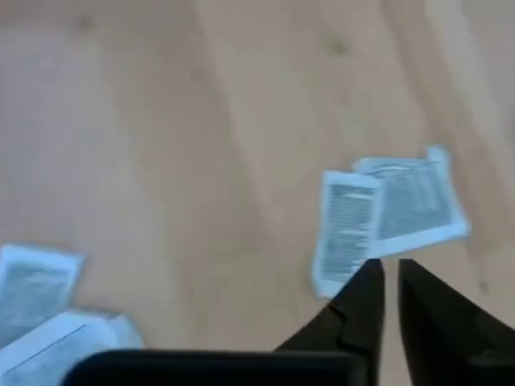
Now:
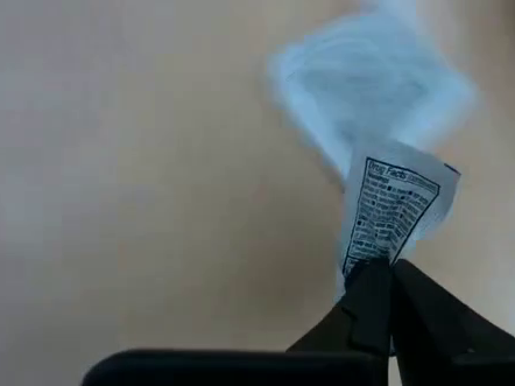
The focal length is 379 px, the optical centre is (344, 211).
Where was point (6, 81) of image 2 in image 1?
[269, 156]
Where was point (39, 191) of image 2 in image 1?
[274, 208]
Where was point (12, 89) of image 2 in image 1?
[271, 160]
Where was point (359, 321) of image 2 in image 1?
on the gripper
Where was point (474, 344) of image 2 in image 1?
on the gripper
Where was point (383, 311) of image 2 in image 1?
on the gripper
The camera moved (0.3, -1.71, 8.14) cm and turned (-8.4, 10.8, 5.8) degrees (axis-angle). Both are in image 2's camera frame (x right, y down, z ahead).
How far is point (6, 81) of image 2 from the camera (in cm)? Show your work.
Same point in image 1: (269, 156)
Lens distortion: small
Corrected for the turn = (269, 156) rotated by (8.4, -10.8, -5.8) degrees = (178, 105)
Disparity in x = 178 - 6 = 172 px
Pixels from centre = 178 - 344 = -166 px
Depth = (focal length · move right - pixels from centre · move ahead) / disparity = (379 · 0.3 - (-166) · 8.14) / 172 = (113.7 - (-1351.24)) / 172 = 1464.94 / 172 = 8.5 cm
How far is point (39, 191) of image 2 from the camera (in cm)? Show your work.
Same point in image 1: (274, 208)
Lens distortion: too large to triangulate
Depth by eye ≈ 8.5 cm
